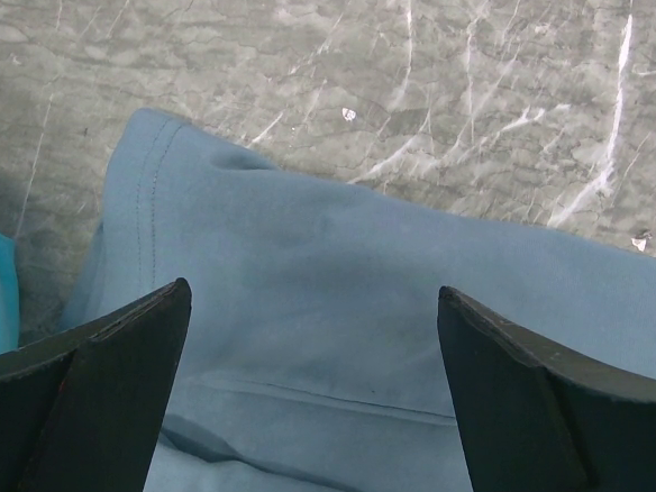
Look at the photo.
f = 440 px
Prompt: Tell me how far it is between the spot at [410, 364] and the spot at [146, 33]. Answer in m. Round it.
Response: 0.21

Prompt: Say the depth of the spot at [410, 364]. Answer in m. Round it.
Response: 0.22

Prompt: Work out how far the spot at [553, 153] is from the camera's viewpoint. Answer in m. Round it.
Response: 0.24

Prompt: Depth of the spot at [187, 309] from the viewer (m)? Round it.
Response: 0.15

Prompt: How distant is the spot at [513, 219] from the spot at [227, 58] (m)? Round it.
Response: 0.17

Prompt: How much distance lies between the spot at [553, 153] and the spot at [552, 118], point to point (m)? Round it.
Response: 0.02

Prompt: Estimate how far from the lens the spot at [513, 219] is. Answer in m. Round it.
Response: 0.23

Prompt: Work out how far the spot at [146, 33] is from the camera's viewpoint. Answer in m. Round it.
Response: 0.21

